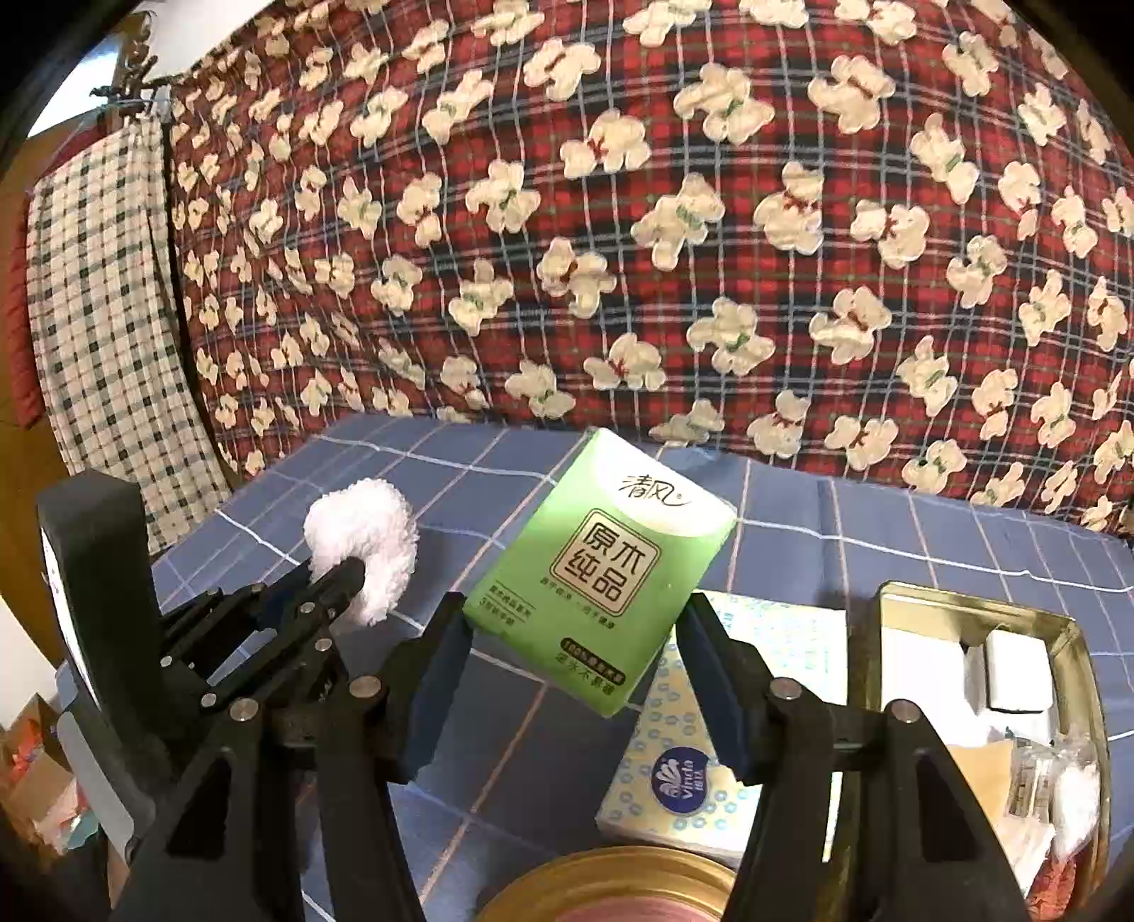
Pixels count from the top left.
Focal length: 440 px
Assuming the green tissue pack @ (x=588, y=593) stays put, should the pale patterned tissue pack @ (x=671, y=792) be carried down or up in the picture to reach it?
up
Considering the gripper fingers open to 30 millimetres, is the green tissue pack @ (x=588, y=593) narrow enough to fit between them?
no
